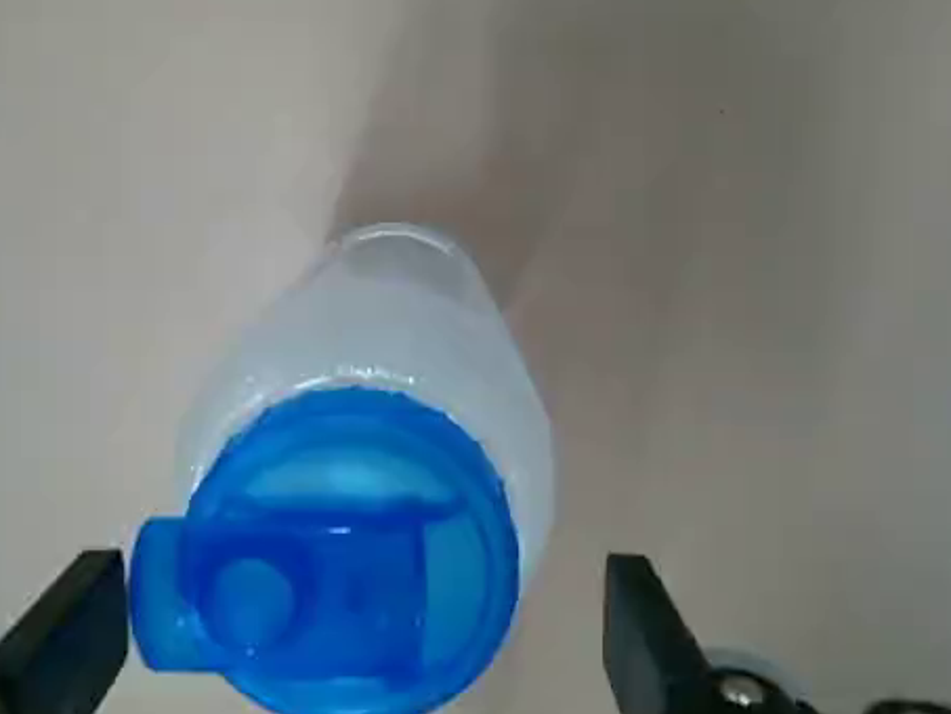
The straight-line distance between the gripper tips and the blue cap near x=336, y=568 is 1 in.
